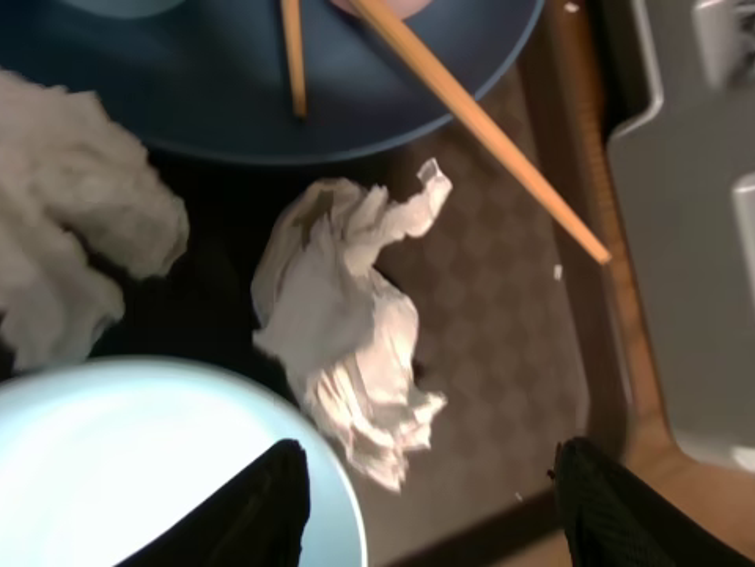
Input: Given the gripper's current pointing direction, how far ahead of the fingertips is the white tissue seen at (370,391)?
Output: About 59 mm along the axis.
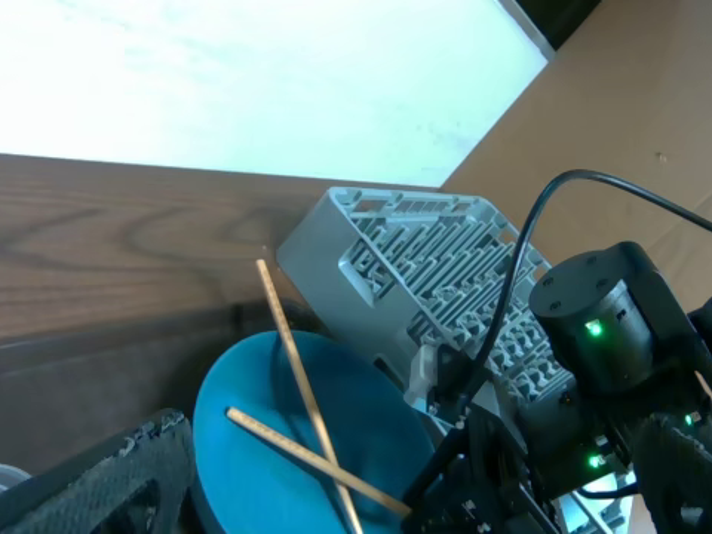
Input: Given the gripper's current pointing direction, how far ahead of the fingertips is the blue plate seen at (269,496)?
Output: About 157 mm along the axis.
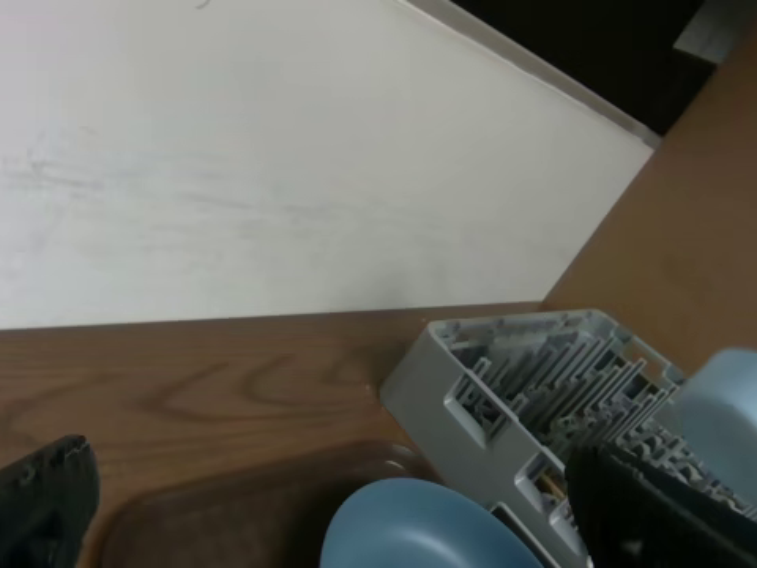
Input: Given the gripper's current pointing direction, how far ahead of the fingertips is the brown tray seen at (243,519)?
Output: About 192 mm along the axis.
